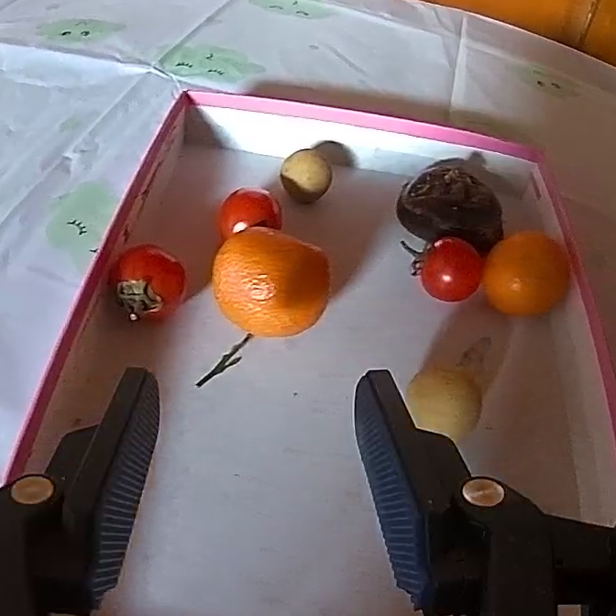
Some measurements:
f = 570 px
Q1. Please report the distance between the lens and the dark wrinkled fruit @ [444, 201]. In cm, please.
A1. 23.2 cm

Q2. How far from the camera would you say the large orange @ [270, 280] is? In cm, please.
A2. 18.3 cm

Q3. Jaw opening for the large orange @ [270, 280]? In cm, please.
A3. 4.1 cm

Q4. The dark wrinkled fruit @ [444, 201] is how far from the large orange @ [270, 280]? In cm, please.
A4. 9.5 cm

